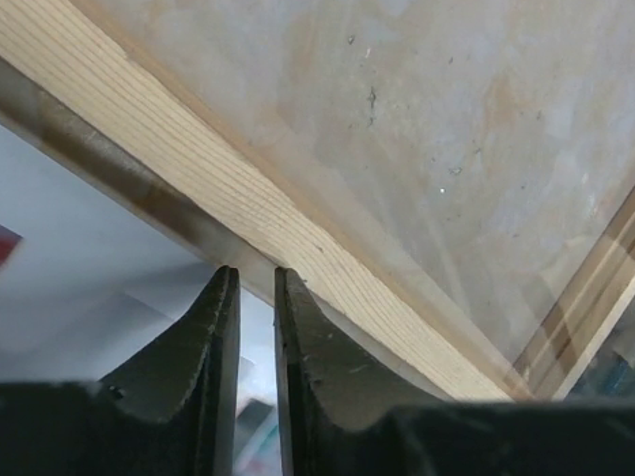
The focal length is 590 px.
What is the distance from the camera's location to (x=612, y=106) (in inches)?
10.40

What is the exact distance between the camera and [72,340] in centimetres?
13.3

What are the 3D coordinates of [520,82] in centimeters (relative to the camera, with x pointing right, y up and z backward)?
(7.2, 5.6, -21.5)

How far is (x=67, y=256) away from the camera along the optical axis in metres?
0.124

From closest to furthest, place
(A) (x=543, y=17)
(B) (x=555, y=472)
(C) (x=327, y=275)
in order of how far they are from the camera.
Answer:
(B) (x=555, y=472), (C) (x=327, y=275), (A) (x=543, y=17)

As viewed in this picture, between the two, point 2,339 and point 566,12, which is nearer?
point 2,339

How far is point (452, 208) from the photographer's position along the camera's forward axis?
217 millimetres

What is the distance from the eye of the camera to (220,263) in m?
0.155

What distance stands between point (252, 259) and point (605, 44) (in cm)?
17.6

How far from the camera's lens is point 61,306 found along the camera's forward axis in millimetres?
128

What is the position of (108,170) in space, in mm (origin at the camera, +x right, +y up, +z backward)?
(-47, 15, -126)

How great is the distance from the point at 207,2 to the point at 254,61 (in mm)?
19

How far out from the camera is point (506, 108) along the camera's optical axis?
0.708 feet

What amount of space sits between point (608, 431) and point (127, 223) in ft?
0.375

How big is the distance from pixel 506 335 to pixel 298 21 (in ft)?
0.629

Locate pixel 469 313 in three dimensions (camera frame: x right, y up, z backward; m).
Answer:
(0.063, -0.031, -0.255)

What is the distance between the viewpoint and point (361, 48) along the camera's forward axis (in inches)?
6.37

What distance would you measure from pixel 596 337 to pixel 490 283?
0.310ft

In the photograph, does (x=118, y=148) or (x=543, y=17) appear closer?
(x=118, y=148)

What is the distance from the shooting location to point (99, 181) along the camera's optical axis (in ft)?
0.413

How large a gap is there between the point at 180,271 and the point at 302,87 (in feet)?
0.189

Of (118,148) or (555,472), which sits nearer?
(555,472)

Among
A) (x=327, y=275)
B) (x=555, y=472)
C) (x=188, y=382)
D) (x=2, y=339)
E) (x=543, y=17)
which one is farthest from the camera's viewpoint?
(x=543, y=17)
